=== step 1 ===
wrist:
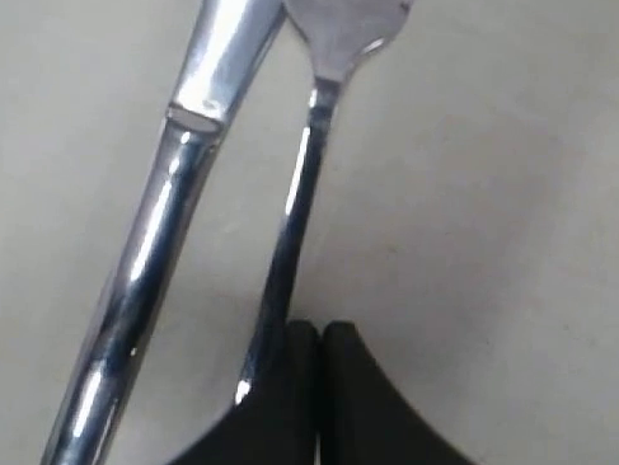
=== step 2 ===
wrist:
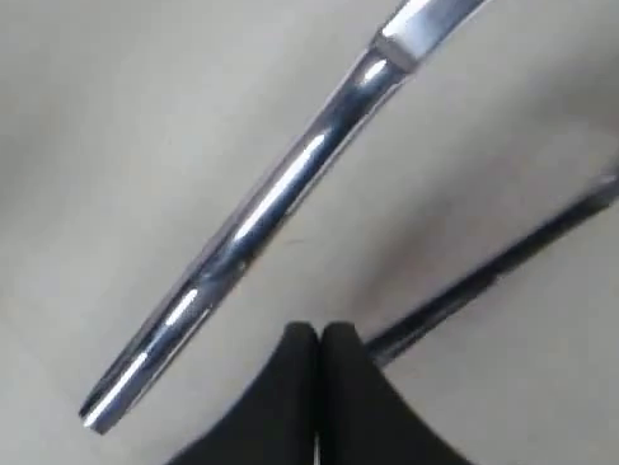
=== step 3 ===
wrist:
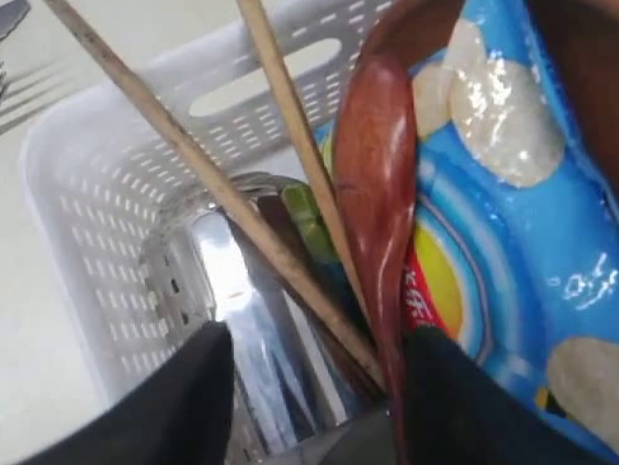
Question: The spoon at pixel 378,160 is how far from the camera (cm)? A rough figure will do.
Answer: 16 cm

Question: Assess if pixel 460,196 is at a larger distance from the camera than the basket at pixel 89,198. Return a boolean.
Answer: false

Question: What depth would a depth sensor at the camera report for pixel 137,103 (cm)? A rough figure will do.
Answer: 17 cm

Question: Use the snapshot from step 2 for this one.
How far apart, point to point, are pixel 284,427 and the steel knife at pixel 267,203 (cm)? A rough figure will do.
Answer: 7 cm

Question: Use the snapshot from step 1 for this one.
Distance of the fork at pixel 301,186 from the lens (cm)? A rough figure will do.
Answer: 12 cm

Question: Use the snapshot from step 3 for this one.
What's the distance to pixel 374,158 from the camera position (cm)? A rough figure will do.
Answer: 16 cm

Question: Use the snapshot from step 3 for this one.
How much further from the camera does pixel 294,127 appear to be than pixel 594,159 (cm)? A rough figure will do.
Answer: 3 cm

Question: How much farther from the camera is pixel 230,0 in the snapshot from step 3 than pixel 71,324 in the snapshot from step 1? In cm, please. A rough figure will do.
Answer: 14 cm

